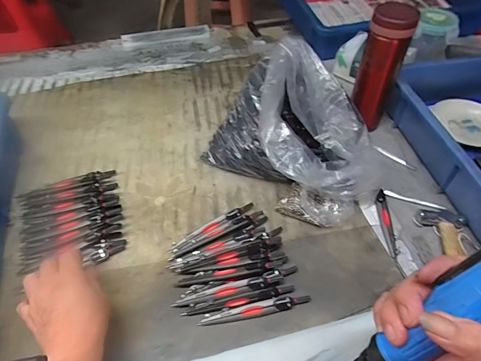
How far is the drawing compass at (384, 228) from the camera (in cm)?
45.2
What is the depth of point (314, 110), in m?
0.367
